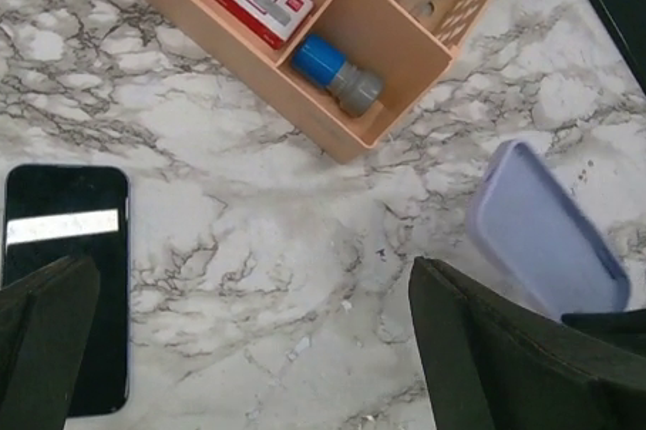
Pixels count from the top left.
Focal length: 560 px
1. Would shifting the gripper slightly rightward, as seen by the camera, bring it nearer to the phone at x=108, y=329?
no
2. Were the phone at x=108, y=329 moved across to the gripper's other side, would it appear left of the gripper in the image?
no
